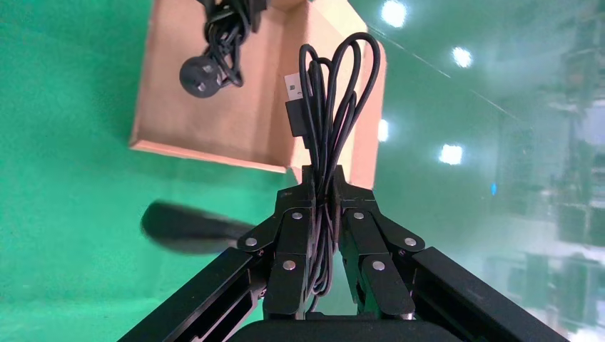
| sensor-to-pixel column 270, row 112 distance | 40.2 cm. |
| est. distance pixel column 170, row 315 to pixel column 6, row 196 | 30.3 cm. |
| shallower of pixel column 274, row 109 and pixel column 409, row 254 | Pixel column 409, row 254. |
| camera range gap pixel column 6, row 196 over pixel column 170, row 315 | 19.8 cm. |
